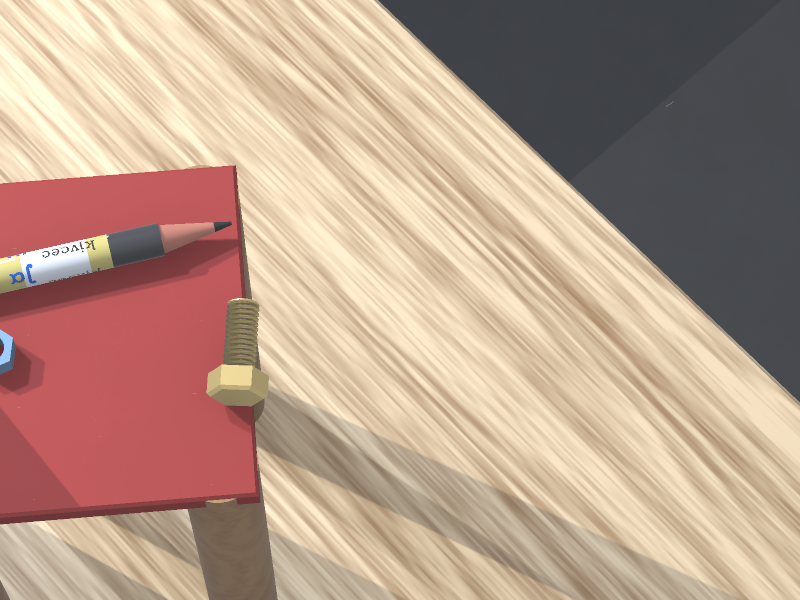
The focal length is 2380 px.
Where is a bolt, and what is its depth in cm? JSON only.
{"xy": [239, 359], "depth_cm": 69.6}
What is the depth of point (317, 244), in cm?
92.1
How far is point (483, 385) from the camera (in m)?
0.899
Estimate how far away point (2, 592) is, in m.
0.796
